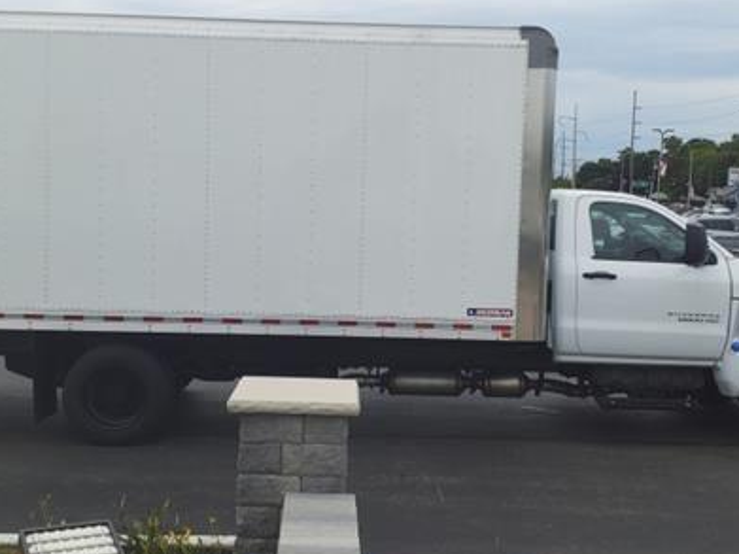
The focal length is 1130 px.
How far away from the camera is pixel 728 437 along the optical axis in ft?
34.8

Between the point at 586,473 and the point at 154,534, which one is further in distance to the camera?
the point at 586,473

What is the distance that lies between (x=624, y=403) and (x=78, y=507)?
4856 mm

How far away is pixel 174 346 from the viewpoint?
32.0 feet

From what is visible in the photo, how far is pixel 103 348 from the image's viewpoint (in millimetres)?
9580

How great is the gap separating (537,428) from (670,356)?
5.17 ft

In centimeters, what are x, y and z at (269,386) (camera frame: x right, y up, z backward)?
(-52, -57, -585)

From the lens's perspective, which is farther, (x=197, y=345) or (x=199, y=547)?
(x=197, y=345)

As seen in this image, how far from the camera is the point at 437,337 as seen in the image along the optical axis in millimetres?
9389

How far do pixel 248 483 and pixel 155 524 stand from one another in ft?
1.77

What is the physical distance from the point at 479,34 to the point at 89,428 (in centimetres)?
464

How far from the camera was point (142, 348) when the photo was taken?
964 centimetres

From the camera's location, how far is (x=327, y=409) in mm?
5395

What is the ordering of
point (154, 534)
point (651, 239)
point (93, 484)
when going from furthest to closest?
point (651, 239)
point (93, 484)
point (154, 534)

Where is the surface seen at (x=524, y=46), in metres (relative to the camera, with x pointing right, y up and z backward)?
(1.25, 1.87, -9.19)

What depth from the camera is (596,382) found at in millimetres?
9969

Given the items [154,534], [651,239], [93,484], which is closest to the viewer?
[154,534]

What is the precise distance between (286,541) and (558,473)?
4.54 metres

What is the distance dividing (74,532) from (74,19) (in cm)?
584

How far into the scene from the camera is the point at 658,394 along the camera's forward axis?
397 inches

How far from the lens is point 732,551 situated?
7177 mm

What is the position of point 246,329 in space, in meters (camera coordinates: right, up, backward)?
(-1.02, -0.44, -9.36)

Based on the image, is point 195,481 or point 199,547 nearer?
point 199,547
